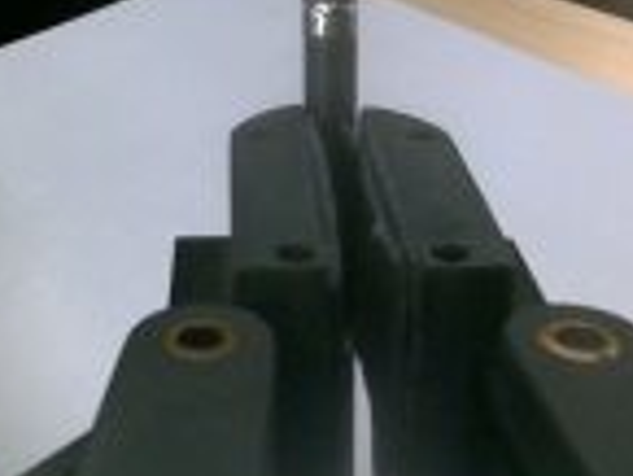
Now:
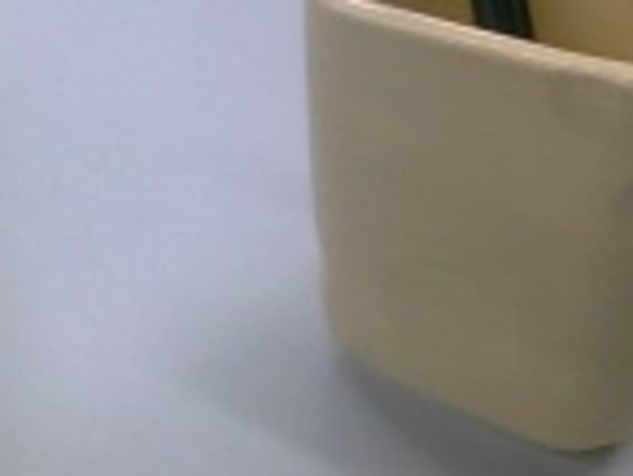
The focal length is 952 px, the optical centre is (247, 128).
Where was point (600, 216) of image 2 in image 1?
out of view
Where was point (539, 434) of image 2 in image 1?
out of view
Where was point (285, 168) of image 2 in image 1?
hidden
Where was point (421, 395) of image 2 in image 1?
out of view
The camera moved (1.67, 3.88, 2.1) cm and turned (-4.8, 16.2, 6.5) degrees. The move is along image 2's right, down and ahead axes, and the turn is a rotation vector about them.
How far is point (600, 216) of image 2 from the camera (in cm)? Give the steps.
In image 1: out of view, so can't triangulate
Depth ~ 16.9 cm
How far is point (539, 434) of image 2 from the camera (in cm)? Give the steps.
In image 1: out of view, so can't triangulate
Depth ~ 21.3 cm
